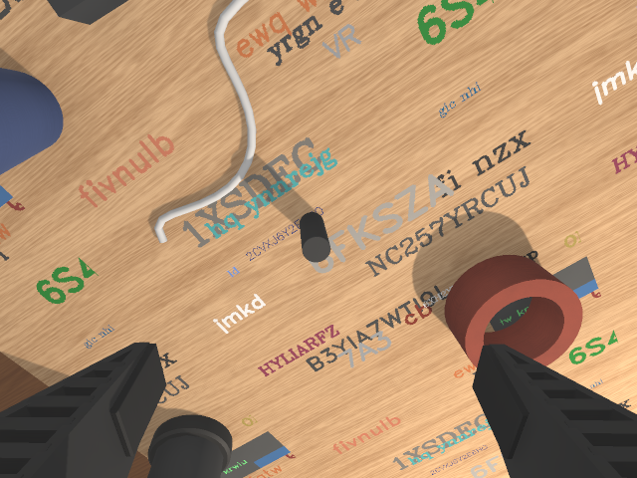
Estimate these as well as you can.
The range from the camera to the surface at (554, 216) is 13.8 inches.
Seen from the camera, the cylinder located at (314, 237) lies at a depth of 10.9 inches.
When the surface at (268, 376) and the surface at (192, 161) are compared by camera distance, the farther is the surface at (268, 376).
The depth at the surface at (444, 298) is 14.9 inches.
Looking through the camera, the surface at (266, 122) is about 11.6 inches away.
Depth-wise, of the surface at (225, 7) and the surface at (248, 184), the nearer is the surface at (225, 7).
